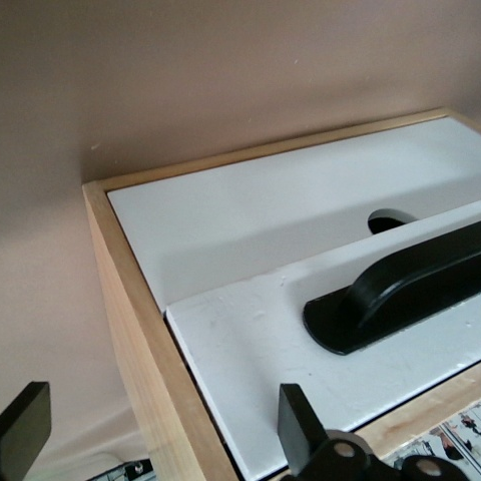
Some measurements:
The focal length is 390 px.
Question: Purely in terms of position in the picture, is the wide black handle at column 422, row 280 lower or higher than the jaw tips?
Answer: Higher.

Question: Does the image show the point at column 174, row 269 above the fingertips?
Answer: Yes.

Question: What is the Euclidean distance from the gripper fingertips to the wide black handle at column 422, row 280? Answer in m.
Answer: ~0.136 metres.

